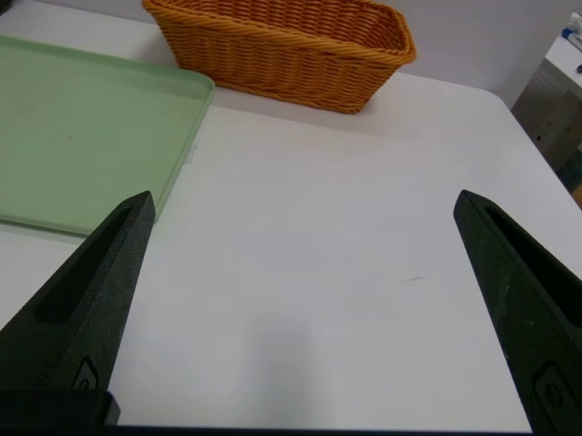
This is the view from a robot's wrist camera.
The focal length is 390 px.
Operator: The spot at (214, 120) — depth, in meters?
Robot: 0.410 m from the camera.
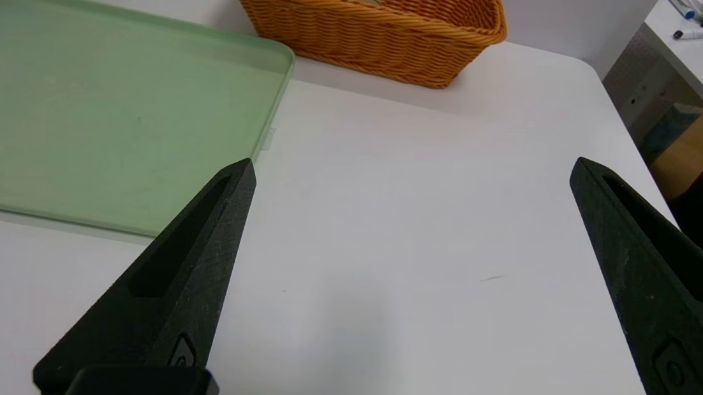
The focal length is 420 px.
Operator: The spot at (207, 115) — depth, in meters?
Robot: 0.375 m from the camera.
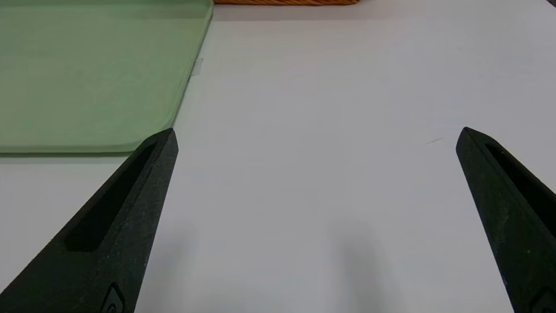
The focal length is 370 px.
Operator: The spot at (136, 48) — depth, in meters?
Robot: 0.371 m from the camera.
